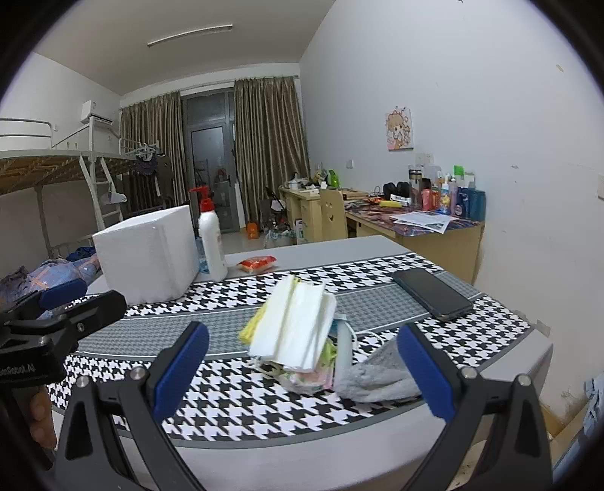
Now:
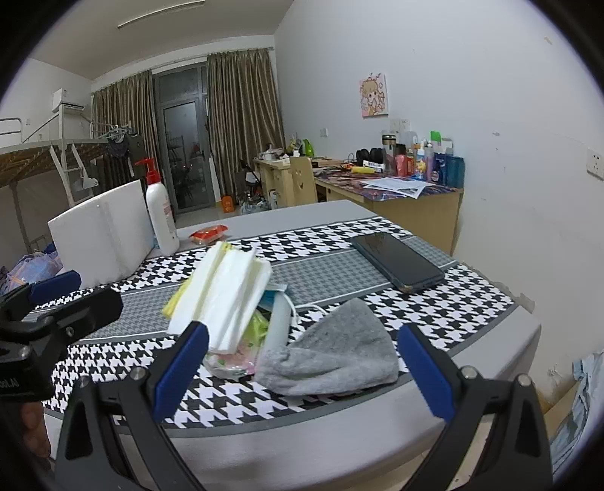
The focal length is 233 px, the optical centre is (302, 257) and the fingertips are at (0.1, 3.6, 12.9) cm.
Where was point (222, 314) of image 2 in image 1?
[303, 339]
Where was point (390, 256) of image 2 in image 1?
[426, 289]
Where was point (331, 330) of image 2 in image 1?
[394, 351]
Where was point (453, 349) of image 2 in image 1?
[481, 365]
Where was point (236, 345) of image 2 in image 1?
[315, 365]
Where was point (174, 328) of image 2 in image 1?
[256, 351]
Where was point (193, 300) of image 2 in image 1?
[274, 326]
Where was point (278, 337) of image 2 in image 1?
[346, 359]
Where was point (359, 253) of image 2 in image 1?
[400, 287]
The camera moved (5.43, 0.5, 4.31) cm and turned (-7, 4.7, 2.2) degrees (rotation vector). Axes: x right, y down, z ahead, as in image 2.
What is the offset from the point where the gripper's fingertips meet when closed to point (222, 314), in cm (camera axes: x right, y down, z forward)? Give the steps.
Same point in image 1: (303, 339)
Lens distortion: too large to triangulate
Estimated depth ≈ 18.9 cm
Right of the camera ≈ -6.9 cm
Down from the camera ≈ 4.9 cm
Offset = (right, down, depth) - fingertips = (-6.9, 4.9, 18.9) - (0.1, 3.6, 12.9) = (-7.0, 1.3, 6.0) cm
Between the fingers? no
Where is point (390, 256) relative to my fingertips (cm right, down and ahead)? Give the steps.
Same point in image 1: (426, 289)
Lens distortion: too large to triangulate
Estimated depth ≈ 32.4 cm
Right of the camera ≈ 12.9 cm
Down from the camera ≈ -0.2 cm
Offset = (right, down, depth) - fingertips = (12.9, -0.2, 32.4) - (0.1, 3.6, 12.9) = (12.8, -3.8, 19.5) cm
Between the fingers? no
